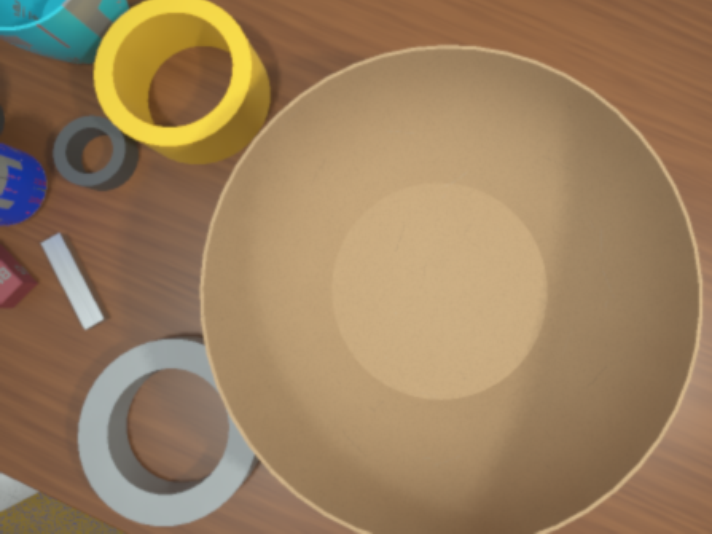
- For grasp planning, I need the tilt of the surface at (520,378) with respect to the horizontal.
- 43 deg
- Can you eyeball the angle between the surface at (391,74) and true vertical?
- 5 deg
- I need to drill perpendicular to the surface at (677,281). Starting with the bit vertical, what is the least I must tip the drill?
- 85 deg
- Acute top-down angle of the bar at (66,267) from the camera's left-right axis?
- 60 deg
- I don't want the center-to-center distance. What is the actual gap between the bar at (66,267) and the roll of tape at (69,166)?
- 3.5 cm
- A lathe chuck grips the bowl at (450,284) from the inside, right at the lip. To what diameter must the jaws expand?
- 24.2 cm
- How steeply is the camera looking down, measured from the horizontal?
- 84 deg
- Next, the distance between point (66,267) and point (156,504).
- 16.5 cm
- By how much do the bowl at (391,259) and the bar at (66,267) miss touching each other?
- 12.0 cm
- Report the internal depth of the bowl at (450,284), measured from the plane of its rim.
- 10.8 cm
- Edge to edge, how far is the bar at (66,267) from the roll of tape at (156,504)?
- 3.0 cm
